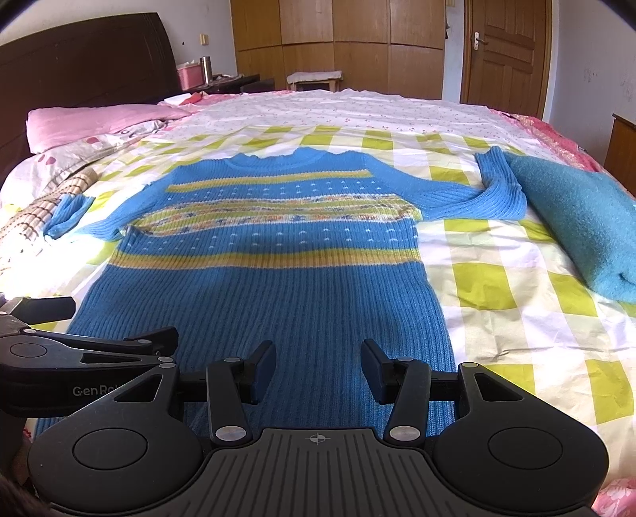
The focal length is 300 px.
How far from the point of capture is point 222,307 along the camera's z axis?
22.7cm

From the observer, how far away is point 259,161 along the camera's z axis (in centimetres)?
42.3

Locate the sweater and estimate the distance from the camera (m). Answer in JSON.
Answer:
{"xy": [270, 286], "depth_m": 0.245}

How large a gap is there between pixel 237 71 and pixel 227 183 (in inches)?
94.98

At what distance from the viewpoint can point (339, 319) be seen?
0.216m

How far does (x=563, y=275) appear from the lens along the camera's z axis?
238 millimetres

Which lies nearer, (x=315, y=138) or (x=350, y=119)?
(x=315, y=138)

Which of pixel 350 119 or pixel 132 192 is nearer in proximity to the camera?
pixel 132 192

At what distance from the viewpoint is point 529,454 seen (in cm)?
4.2

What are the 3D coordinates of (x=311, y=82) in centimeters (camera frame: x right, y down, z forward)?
(-5.6, -134.2, 176.5)

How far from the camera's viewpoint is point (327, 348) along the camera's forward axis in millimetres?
197

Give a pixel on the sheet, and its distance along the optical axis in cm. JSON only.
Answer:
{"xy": [516, 298], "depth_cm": 22.3}

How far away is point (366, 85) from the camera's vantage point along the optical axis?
194.6 cm

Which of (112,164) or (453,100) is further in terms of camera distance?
(453,100)

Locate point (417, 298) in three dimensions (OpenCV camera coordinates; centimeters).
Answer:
(7.7, 1.8, 22.4)

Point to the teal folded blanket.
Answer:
(580, 215)

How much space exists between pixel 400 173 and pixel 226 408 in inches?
15.47

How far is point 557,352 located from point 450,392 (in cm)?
17.6

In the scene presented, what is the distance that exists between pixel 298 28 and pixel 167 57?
1143 millimetres

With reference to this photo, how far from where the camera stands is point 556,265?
25.0cm
